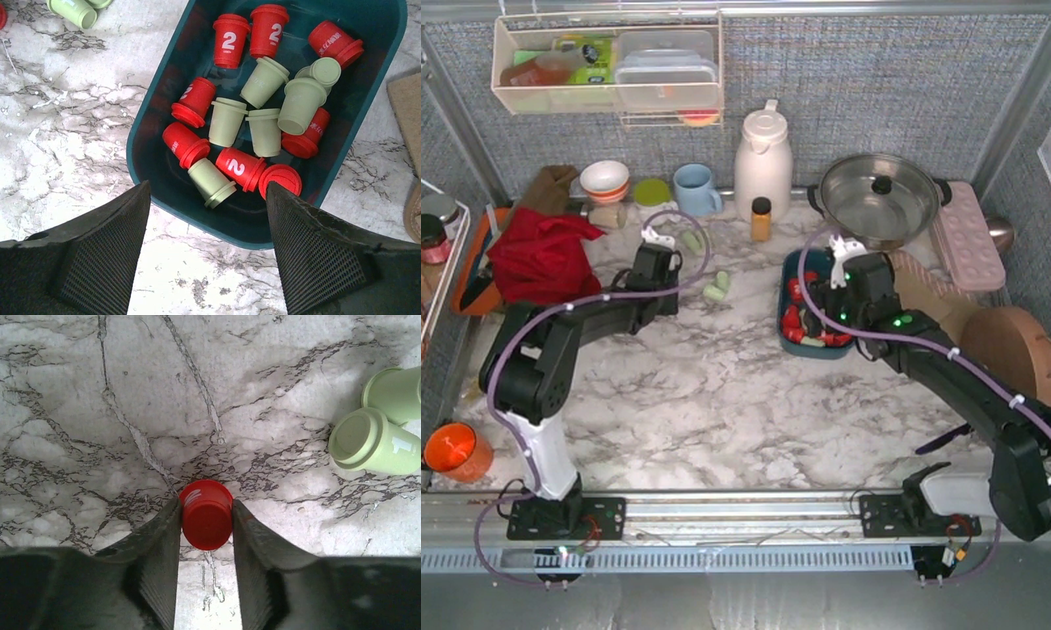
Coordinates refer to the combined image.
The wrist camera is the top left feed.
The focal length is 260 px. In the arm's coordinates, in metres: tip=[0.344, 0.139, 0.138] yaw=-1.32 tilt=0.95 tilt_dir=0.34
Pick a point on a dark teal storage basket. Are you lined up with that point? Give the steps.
Dark teal storage basket: pixel (141, 131)
Where the gripper would land if lowered straight down: (218, 184)
Error right in the picture ≈ -0.064 m
Error up in the picture ≈ 0.046 m
Picture right, in the arm's axes = (cos(yaw), sin(yaw)) = (cos(-1.32), sin(-1.32)) = (0.248, -0.969)
Picture up, in the arm's axes = (-sin(yaw), cos(yaw)) = (0.969, 0.248)
Move = error right * picture right + error up * picture up = -0.064 * (0.248, -0.969) + 0.046 * (0.969, 0.248) = (0.029, 0.073) m
Goal = tip + move = (0.344, 0.139) + (0.029, 0.073) = (0.373, 0.212) m
Length of the move = sqrt(0.029^2 + 0.073^2) = 0.079 m
Lined up (within 0.02 m)? 0.079 >= 0.02, so no
